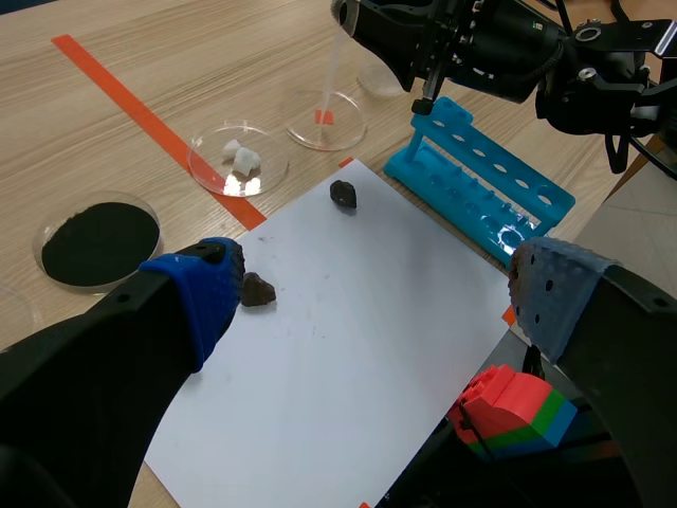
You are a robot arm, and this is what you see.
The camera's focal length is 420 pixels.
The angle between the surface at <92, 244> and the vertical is 88°.
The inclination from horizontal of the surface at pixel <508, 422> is 75°.
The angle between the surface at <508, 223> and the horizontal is 6°.
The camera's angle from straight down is 34°.
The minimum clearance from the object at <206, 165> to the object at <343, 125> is 2.0 cm.
